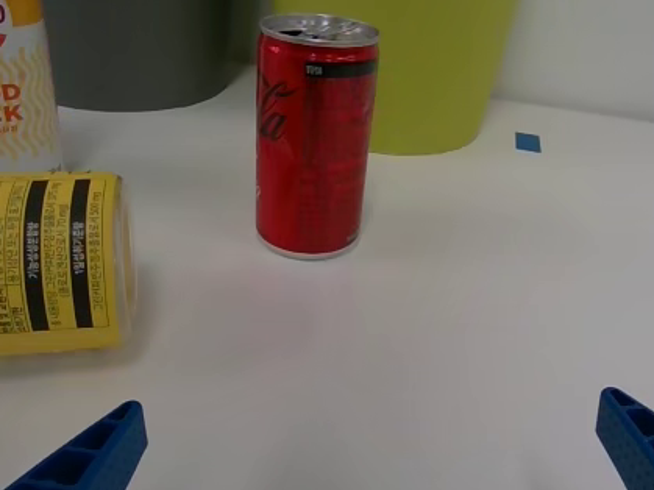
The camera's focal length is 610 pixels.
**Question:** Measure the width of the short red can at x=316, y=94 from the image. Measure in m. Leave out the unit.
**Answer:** 0.049

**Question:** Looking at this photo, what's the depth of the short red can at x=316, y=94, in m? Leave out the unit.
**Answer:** 0.250

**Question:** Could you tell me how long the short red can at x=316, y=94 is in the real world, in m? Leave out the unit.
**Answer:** 0.110

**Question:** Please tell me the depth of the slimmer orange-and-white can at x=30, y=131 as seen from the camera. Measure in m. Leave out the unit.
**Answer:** 0.297

